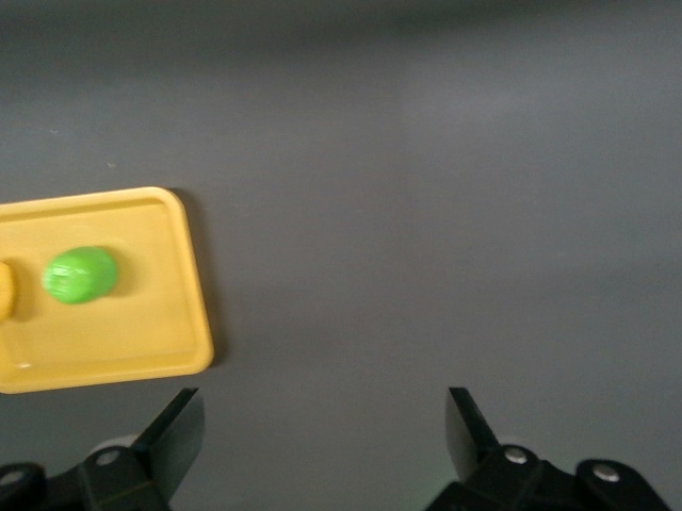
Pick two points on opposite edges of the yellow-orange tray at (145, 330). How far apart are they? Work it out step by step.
Physical size ≈ 26.1 cm
Opposite edges: (87, 194), (107, 381)
Size in pixels = sqrt((107 - 87)^2 + (381 - 194)^2) = 188 px
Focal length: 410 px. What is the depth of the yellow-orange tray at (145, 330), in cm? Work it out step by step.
Depth = focal length * physical size / size in pixels = 410 * 26.1 / 188 = 56.9 cm
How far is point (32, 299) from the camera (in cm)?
57.7
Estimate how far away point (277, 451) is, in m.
0.64
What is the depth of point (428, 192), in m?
0.56
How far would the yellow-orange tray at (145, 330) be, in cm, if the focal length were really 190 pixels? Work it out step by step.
Depth = focal length * physical size / size in pixels = 190 * 26.1 / 188 = 26.4 cm
